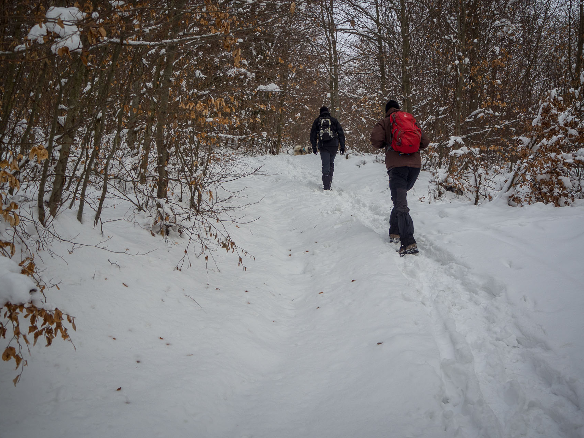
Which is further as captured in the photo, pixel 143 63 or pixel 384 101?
pixel 384 101

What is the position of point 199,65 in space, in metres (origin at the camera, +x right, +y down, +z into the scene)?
(-1.55, -2.59, 5.69)

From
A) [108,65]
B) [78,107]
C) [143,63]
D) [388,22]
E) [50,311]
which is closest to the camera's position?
[50,311]

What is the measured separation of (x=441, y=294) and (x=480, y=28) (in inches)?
371

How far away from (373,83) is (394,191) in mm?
12623

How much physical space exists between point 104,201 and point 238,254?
2.40 metres

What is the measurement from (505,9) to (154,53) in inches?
426

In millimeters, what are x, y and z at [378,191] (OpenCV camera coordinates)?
(2226, -711, 8434)

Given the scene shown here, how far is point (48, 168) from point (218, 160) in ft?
9.18

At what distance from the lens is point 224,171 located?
5967 millimetres

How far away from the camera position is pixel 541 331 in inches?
103

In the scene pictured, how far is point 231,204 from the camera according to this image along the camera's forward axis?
302 inches

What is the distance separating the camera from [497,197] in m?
5.98

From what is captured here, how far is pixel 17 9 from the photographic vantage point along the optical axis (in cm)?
262

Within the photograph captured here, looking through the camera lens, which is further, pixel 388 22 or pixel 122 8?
pixel 388 22

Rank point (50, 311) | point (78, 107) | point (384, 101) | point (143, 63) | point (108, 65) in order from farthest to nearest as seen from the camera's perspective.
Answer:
point (384, 101) → point (143, 63) → point (108, 65) → point (78, 107) → point (50, 311)

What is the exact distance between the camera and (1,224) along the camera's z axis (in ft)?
7.71

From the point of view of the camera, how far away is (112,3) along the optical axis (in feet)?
8.72

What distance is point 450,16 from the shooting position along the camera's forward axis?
9562 mm

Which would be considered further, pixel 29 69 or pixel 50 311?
pixel 29 69

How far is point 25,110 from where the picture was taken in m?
4.00

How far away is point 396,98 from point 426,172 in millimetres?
3308

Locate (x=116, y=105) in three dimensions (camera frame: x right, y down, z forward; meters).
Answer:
(-2.27, -1.47, 4.38)
